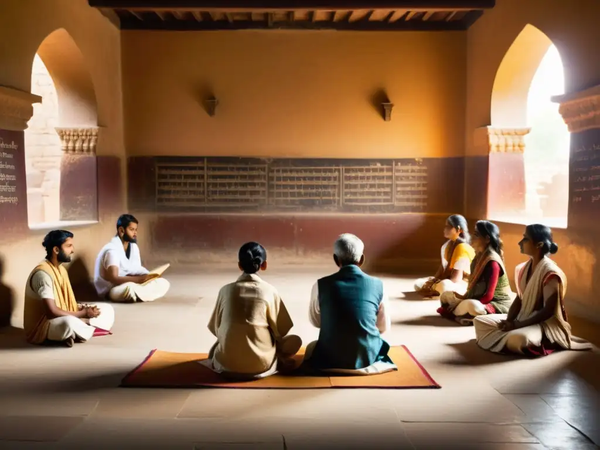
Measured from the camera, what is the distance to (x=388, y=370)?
3707 mm

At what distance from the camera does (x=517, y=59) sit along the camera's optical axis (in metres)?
7.34

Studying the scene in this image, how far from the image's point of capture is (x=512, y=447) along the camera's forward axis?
2.63 m

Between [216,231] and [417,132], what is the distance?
3.67 meters

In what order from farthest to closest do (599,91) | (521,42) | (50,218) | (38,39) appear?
(50,218) > (521,42) > (38,39) > (599,91)

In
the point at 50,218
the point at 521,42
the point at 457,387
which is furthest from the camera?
the point at 50,218

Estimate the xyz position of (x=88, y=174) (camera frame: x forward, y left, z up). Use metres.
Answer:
(7.93, 3.10, 0.74)

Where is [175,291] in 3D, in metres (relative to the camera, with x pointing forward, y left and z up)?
(6.92, 1.59, -0.85)

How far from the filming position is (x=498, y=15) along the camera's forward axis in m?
7.43

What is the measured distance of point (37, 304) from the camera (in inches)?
173

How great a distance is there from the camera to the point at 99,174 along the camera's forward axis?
7.97m

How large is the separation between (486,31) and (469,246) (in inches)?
147

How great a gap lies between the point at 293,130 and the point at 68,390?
622cm

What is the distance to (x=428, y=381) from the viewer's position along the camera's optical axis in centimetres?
354

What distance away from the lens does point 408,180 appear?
29.2 feet

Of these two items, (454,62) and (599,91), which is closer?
(599,91)

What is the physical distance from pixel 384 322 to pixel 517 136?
17.3ft

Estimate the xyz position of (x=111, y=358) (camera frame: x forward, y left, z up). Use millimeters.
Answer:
(4090, 1423, -1011)

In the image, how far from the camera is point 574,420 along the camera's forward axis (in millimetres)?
2934

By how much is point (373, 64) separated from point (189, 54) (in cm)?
299

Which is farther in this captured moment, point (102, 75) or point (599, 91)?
point (102, 75)

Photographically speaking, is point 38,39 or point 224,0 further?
point 224,0

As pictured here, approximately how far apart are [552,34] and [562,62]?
0.40 meters
